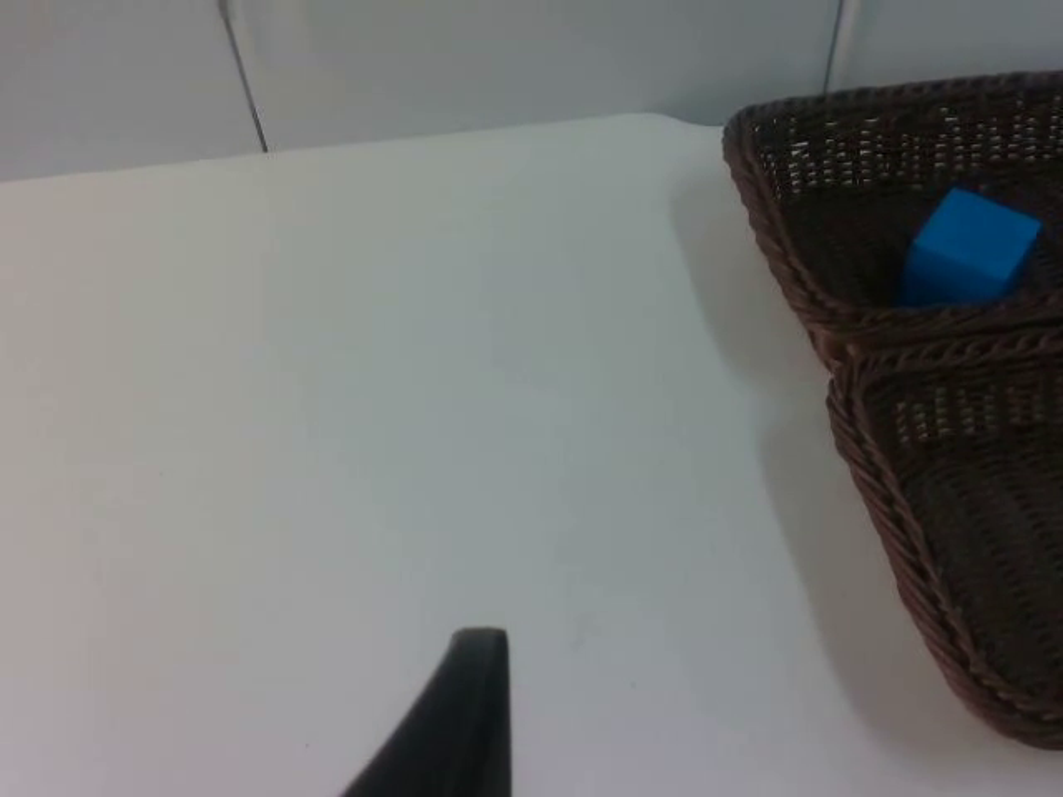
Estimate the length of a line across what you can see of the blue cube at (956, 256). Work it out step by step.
Physical span ≈ 5.1 cm
Edge pixels: (916, 239), (1015, 281)
Span in pixels = √((1015 - 916)² + (281 - 239)²) = 108 px
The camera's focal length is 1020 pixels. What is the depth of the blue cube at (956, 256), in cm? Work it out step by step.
Distance = focal length · physical span / span in pixels = 1020 · 5.1 / 108 = 48.2 cm
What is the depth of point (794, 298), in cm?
50.1
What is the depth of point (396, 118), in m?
0.70
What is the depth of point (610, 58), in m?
0.69
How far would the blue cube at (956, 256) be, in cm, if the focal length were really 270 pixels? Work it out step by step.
Distance = focal length · physical span / span in pixels = 270 · 5.1 / 108 = 12.8 cm
